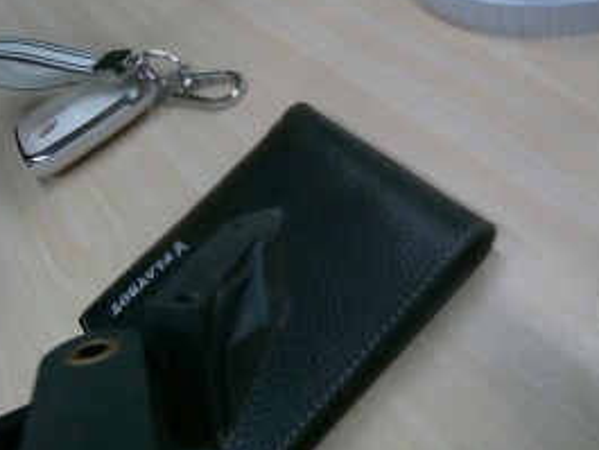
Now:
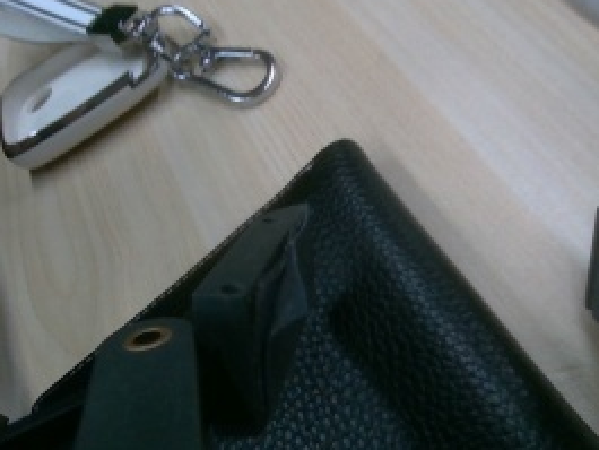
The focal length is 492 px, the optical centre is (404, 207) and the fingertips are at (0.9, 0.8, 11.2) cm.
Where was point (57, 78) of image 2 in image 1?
[61, 111]
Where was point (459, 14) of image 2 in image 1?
[371, 34]
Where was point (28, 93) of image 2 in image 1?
[36, 125]
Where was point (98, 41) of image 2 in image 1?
[101, 76]
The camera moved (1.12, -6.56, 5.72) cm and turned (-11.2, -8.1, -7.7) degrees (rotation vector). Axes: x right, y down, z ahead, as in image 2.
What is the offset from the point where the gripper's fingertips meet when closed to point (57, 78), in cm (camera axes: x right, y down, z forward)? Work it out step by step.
Match in image 1: (61, 111)
Lens distortion: small
Without the rotation = (61, 111) rotated by (11.2, 8.1, 7.7) degrees = (159, -22)
Disparity in x = 159 − 57 = 102 px
Pixels from centre = 159 − 404 = -245 px
Depth = (focal length × move right − pixels from centre × move ahead) ÷ disparity = (492 × 1.12 − (-245) × 5.72) ÷ 102 = (551.04 − (-1401.4)) ÷ 102 = 1952.44 ÷ 102 = 19.1 cm
Right of the camera ≈ -13.6 cm
Down from the camera ≈ -5.1 cm
Offset = (right, down, depth) − fingertips = (-13.6, -5.1, 19.1) − (0.9, 0.8, 11.2) = (-14.5, -5.9, 7.9) cm
Between the fingers? no
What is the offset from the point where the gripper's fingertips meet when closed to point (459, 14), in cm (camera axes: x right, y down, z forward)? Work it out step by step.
Match in image 1: (371, 34)
Lens distortion: small
Without the rotation = (371, 34) rotated by (11.2, 8.1, 7.7) degrees = (474, -83)
Disparity in y = -83 − 14 = -97 px
Pixels from centre = -83 − 207 = -290 px
Depth = (focal length × move down − pixels from centre × move ahead) ÷ disparity = (492 × (-6.56) − (-290) × 5.72) ÷ (-97) = (-3227.52 − (-1658.8)) ÷ (-97) = -1568.72 ÷ (-97) = 16.2 cm
Right of the camera = (x − centre x) × depth ÷ focal length = (459 − 404) × 16.2 ÷ 492 = 1.8 cm
Down from the camera = (y − centre y) × depth ÷ focal length = (14 − 207) × 16.2 ÷ 492 = -6.4 cm
Offset = (right, down, depth) − fingertips = (1.8, -6.4, 16.2) − (0.9, 0.8, 11.2) = (0.9, -7.2, 5.0) cm
Between the fingers? no
